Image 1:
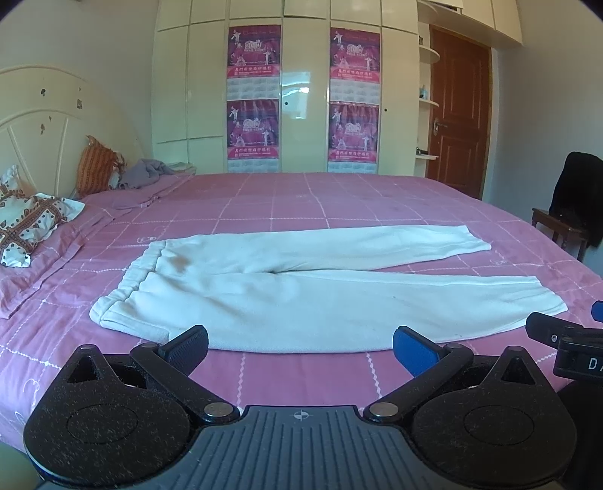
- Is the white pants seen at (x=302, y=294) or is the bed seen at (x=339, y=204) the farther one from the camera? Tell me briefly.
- The bed, it's more distant.
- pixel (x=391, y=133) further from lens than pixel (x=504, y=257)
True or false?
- true
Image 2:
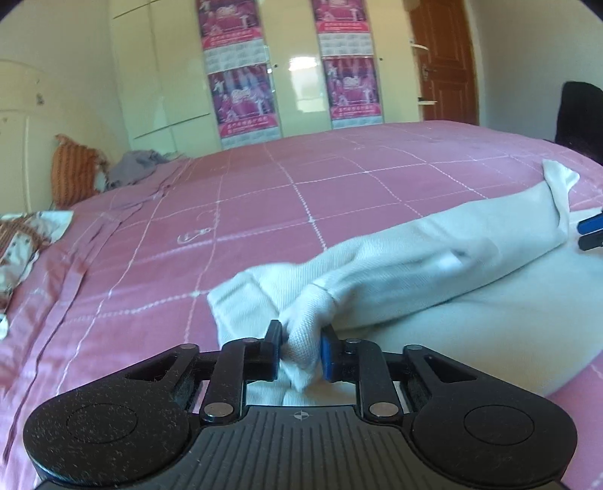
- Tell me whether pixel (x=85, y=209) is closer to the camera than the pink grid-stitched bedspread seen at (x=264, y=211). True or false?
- false
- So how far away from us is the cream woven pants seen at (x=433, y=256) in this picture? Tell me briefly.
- Its depth is about 17.4 centimetres.
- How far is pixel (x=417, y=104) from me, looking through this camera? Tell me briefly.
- It's 183.1 centimetres away.
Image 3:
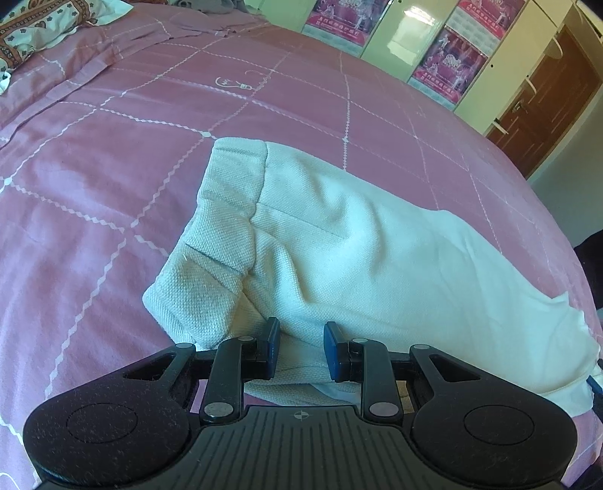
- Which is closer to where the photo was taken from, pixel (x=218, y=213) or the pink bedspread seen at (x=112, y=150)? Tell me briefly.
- pixel (x=218, y=213)
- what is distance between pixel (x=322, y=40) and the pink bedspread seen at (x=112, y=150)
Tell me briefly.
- Best guess: 176.3 centimetres.
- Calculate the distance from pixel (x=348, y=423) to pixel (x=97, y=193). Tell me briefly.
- Best guess: 21.4 centimetres.
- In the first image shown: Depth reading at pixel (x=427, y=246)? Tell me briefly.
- About 62.3 centimetres from the camera.
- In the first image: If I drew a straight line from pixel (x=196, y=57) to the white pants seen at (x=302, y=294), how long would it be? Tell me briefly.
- I'd say 210.9 centimetres.
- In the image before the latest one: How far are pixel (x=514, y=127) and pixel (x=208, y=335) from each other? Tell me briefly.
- Roughly 326.3 centimetres in a straight line.
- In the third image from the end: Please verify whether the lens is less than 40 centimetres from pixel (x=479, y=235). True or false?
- false
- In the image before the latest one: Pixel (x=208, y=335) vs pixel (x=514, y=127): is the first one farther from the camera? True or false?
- false
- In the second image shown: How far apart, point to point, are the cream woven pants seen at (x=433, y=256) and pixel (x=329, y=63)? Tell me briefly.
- Straight line: 193.5 centimetres.
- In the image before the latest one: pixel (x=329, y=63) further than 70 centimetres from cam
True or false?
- true
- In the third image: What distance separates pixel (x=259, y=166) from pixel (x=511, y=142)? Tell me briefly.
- About 304.7 centimetres, straight-line.
